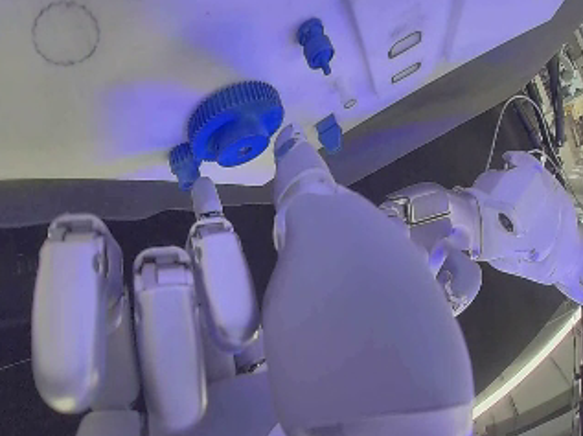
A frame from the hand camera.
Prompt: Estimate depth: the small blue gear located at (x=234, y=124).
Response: 0.133 metres

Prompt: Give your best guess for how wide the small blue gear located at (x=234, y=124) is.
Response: 0.056 metres

